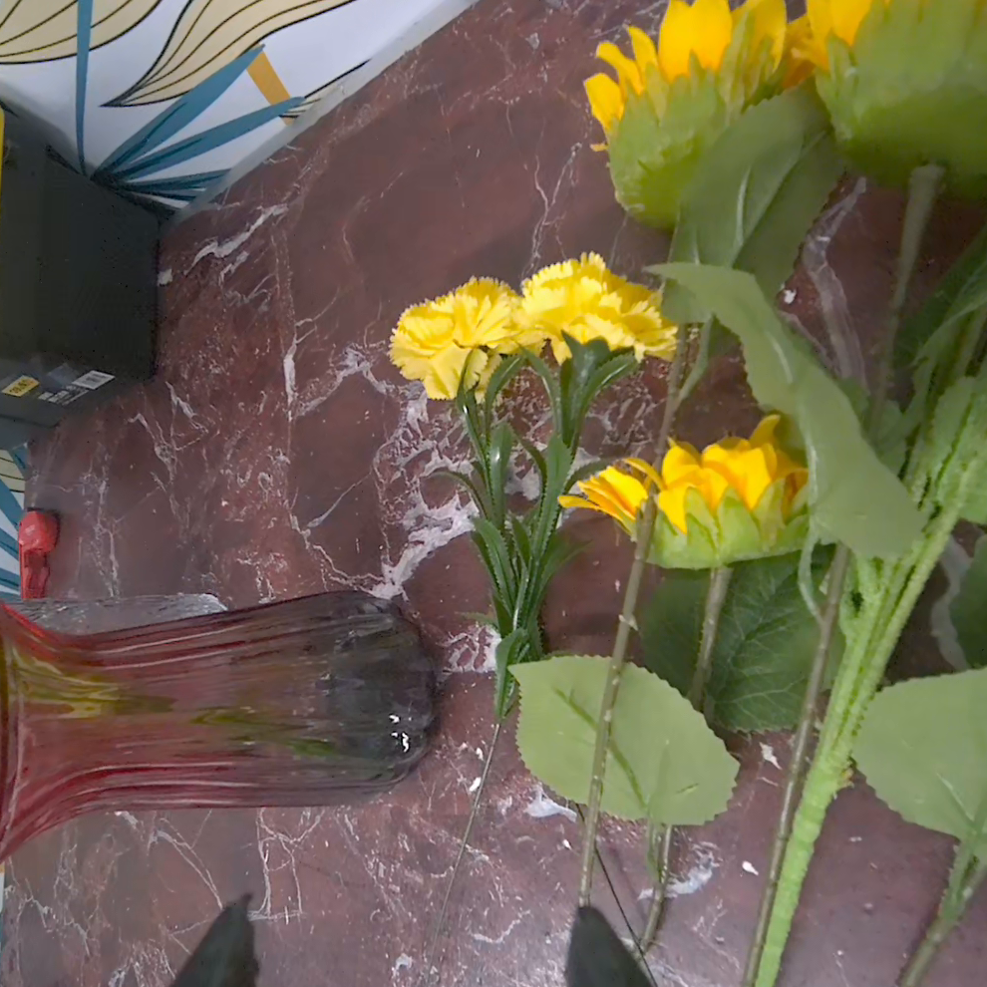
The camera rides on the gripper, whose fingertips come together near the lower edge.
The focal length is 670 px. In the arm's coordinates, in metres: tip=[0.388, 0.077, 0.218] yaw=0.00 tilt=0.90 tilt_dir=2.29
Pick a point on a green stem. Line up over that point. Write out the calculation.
Green stem: pixel (968, 871)
Going straight down, the gripper lands at: (762, 779)
Gap right in the picture ≈ 0.058 m
Gap up in the picture ≈ -0.022 m
Picture right, in the arm's axes = (cos(yaw), sin(yaw)) = (cos(0.00), sin(0.00)) = (1.000, 0.000)
Picture up, in the arm's axes = (-sin(yaw), cos(yaw)) = (0.000, 1.000)
Move = gap right · picture right + gap up · picture up = 0.058 · (1.000, 0.000) + (-0.022) · (0.000, 1.000) = (0.058, -0.022) m
New position = tip + move = (0.388, 0.077) + (0.058, -0.022) = (0.446, 0.055) m
Length of the move = √(0.058² + (-0.022)²) = 0.062 m
Lined up before moving (within 0.02 m)? 0.062 ≥ 0.02, so no
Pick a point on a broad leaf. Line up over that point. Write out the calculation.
Broad leaf: pixel (861, 505)
Going straight down, the gripper lands at: (762, 779)
Gap right in the picture ≈ 0.046 m
Gap up in the picture ≈ 0.079 m
Picture right, in the arm's axes = (cos(yaw), sin(yaw)) = (cos(0.00), sin(0.00)) = (1.000, 0.000)
Picture up, in the arm's axes = (-sin(yaw), cos(yaw)) = (0.000, 1.000)
Move = gap right · picture right + gap up · picture up = 0.046 · (1.000, 0.000) + 0.079 · (0.000, 1.000) = (0.046, 0.079) m
New position = tip + move = (0.388, 0.077) + (0.046, 0.079) = (0.434, 0.156) m
Length of the move = √(0.046² + 0.079²) = 0.091 m
Lined up before moving (within 0.02 m)? 0.091 ≥ 0.02, so no
